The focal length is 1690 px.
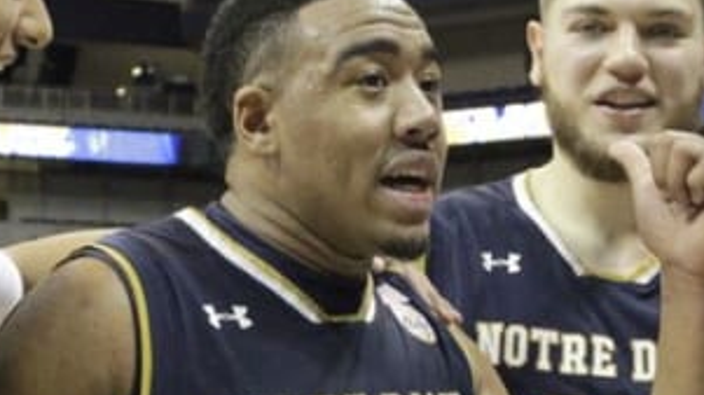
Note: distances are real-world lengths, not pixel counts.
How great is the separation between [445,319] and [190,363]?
0.61 metres

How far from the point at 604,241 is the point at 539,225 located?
0.12 m

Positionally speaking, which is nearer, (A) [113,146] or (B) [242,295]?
(B) [242,295]

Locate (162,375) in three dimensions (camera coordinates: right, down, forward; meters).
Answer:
(-0.26, 0.25, 2.32)

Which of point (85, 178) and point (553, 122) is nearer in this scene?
point (553, 122)

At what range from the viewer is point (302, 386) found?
8.13 ft

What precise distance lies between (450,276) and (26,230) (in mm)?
25403

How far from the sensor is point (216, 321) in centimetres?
246

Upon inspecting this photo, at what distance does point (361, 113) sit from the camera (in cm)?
256

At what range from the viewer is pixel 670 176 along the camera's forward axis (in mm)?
2587

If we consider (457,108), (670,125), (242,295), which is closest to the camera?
(242,295)

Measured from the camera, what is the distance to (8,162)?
28.4 meters

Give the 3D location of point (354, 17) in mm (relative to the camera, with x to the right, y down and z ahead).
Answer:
(3, -278, 2628)

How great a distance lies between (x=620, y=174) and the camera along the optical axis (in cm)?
316

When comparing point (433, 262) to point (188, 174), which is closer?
point (433, 262)

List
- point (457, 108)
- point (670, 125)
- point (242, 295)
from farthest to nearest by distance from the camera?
point (457, 108)
point (670, 125)
point (242, 295)

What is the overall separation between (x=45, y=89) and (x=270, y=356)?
25.9m

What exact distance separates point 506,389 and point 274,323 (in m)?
0.63

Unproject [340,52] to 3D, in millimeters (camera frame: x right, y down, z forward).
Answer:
(-18, -222, 2598)

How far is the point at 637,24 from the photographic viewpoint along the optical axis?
3.10 m

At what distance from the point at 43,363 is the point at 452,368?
0.76 meters

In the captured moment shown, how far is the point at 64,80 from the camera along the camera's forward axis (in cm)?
2974

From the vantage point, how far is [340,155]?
2.55 metres
